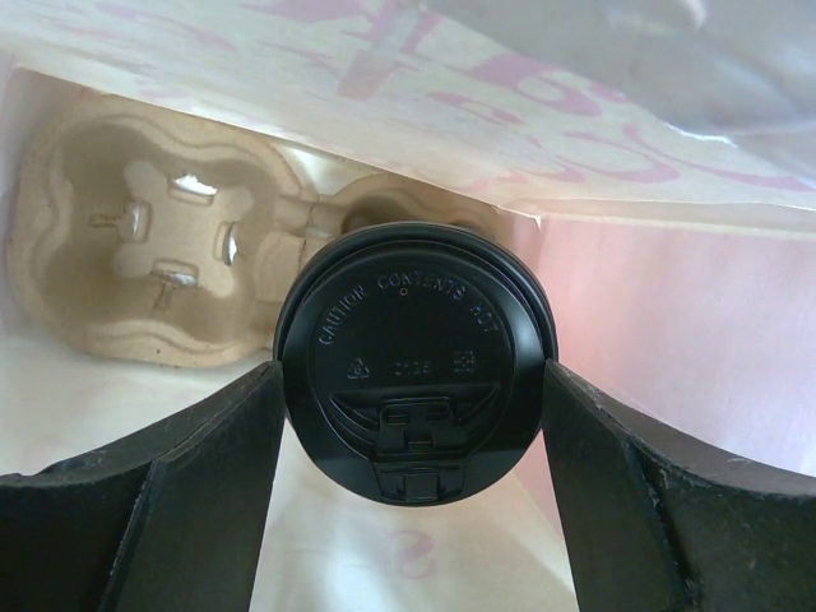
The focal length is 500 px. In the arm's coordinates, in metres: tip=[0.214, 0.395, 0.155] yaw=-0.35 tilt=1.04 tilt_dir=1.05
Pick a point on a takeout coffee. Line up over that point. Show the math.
Takeout coffee: pixel (413, 356)
Spot straight below the gripper: (413, 374)
Error right in the image ≈ -0.002 m
Error up in the image ≈ 0.005 m
Image right, in the arm's axes = (cos(yaw), sin(yaw)) = (cos(-0.35), sin(-0.35)) = (0.939, -0.343)
Image up, in the arm's axes = (-sin(yaw), cos(yaw)) = (0.343, 0.939)
Move = error right * image right + error up * image up = -0.002 * (0.939, -0.343) + 0.005 * (0.343, 0.939) = (0.000, 0.005) m
Target = tip + move = (0.214, 0.395) + (0.000, 0.005) = (0.214, 0.400) m
Distance to move = sqrt(0.000^2 + 0.005^2) = 0.005 m
Lined up to begin with (within 0.02 m)? 0.005 < 0.02, so yes
